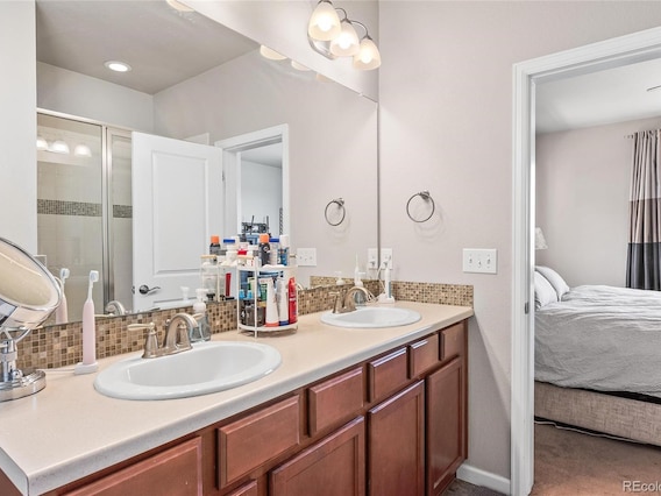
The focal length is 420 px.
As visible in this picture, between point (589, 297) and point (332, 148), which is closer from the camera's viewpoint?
point (332, 148)

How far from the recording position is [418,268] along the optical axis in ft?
7.22

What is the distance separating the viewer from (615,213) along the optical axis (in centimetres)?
489

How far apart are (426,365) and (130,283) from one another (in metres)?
1.12

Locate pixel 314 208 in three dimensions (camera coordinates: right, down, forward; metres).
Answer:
(-0.08, -0.19, 2.10)

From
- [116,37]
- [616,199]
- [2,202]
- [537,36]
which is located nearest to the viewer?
[2,202]

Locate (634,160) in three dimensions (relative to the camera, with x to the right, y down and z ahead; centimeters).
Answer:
(339, -98, 472)

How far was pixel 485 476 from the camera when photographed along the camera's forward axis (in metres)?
1.99

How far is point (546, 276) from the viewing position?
381 cm

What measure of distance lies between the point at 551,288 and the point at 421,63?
2243 mm

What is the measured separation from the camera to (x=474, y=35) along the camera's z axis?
201 centimetres

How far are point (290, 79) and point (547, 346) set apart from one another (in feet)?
7.23

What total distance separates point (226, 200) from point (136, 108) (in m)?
0.44

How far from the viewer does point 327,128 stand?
7.13 feet

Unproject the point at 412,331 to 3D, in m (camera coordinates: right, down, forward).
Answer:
(0.30, 0.30, 1.54)

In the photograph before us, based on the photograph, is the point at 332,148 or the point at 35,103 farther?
the point at 332,148

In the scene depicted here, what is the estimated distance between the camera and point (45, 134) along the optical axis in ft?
3.73

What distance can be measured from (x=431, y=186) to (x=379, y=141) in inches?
15.9

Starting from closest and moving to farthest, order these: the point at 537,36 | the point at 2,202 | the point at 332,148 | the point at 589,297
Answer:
the point at 2,202 < the point at 537,36 < the point at 332,148 < the point at 589,297

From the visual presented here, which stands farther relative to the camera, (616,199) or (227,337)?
(616,199)

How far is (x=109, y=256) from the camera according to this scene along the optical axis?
4.19ft

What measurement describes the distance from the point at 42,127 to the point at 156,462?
930 millimetres

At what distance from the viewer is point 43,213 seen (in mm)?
1125
